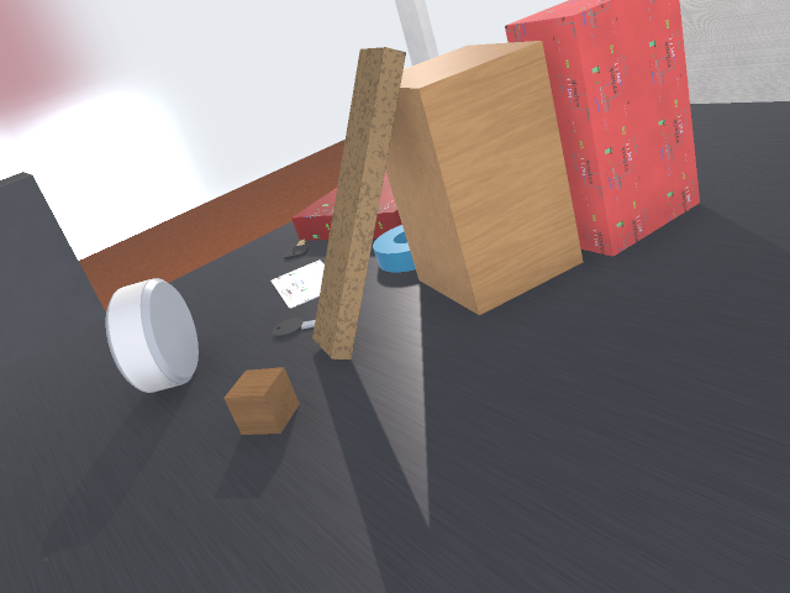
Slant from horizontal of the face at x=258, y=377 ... 0 degrees
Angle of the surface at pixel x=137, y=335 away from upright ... 27 degrees
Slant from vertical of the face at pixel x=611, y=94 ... 0 degrees
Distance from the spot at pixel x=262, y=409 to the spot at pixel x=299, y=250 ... 324 millimetres
